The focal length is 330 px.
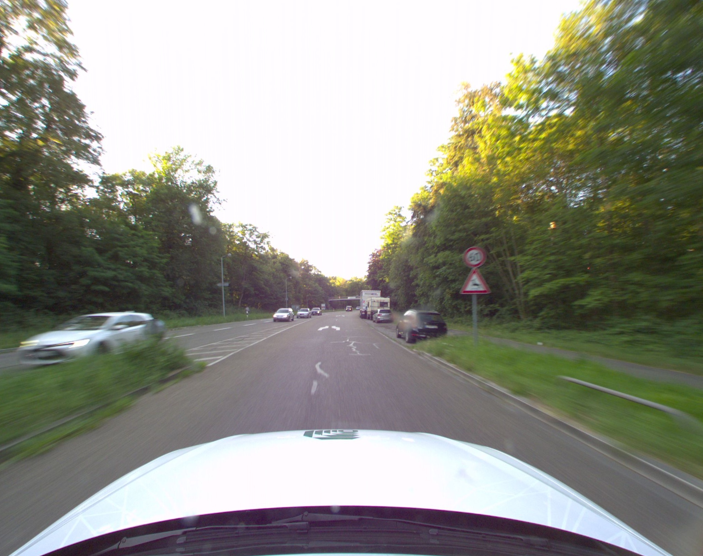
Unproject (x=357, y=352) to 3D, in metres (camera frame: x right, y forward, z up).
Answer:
(0.15, 11.18, -2.50)

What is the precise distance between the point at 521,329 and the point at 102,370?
677 inches

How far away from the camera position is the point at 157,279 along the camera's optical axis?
101 ft

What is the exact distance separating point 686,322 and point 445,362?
8345 mm

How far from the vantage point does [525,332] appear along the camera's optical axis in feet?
53.0

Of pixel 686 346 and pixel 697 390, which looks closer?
pixel 697 390

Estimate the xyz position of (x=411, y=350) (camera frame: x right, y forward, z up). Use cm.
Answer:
(204, 1155, -250)

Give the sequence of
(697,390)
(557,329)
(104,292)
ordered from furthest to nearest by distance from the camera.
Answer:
(104,292) → (557,329) → (697,390)

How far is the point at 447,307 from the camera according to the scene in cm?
2761

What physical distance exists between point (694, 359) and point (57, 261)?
1292 inches

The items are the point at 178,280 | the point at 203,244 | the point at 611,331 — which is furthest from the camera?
the point at 178,280

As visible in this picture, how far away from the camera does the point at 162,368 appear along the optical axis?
6.64 m

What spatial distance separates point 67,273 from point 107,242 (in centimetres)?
448

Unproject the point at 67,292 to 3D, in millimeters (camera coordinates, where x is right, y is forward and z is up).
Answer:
(-21048, 23070, -1025)

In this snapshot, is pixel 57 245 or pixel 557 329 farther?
pixel 57 245

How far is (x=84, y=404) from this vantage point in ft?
12.9

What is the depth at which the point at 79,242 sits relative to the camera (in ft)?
81.9

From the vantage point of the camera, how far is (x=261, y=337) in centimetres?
1665

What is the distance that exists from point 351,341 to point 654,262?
39.0ft

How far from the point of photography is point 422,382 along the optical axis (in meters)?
6.61

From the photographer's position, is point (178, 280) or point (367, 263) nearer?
point (178, 280)

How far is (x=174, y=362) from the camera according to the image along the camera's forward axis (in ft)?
23.6

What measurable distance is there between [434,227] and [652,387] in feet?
58.5
